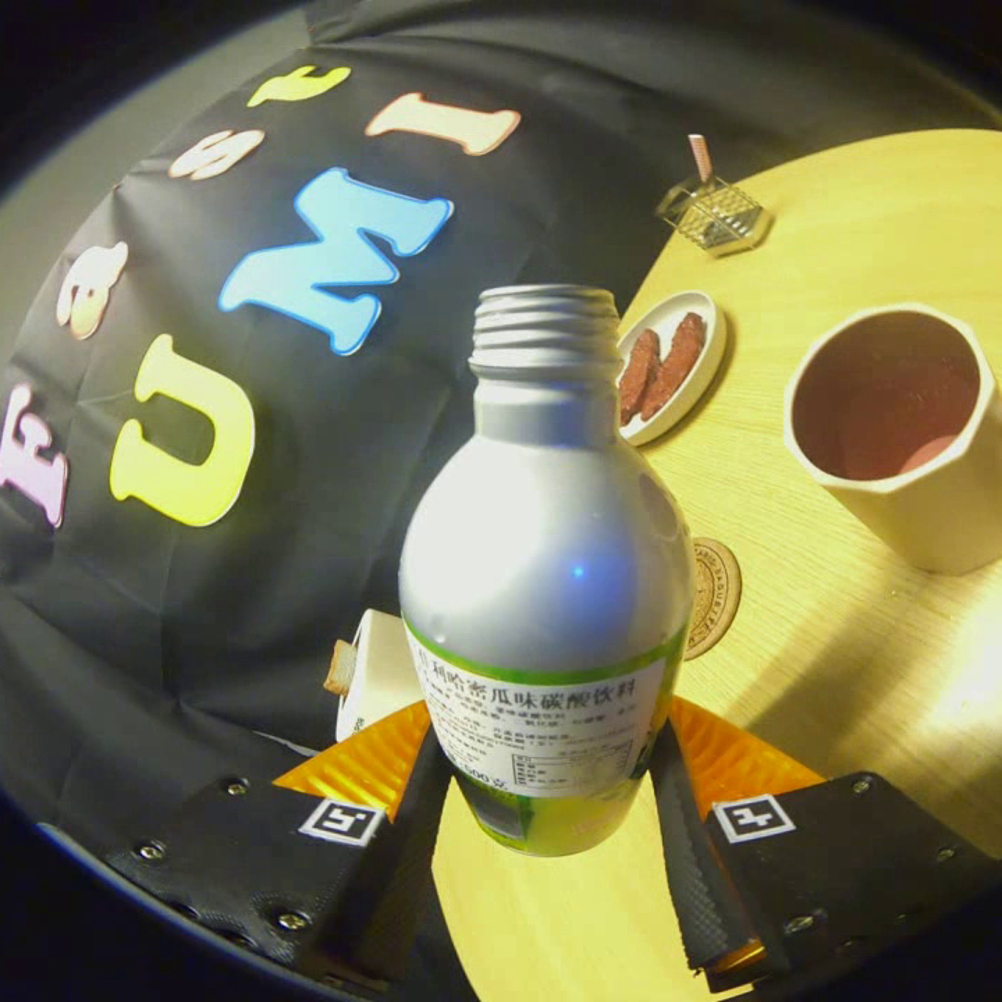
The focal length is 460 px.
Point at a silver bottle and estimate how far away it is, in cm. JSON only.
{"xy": [547, 551], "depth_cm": 7.4}
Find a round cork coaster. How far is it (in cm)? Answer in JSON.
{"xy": [714, 561], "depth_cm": 31.7}
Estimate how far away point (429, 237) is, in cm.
60.2
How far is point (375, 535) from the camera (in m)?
0.692
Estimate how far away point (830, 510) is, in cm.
25.4
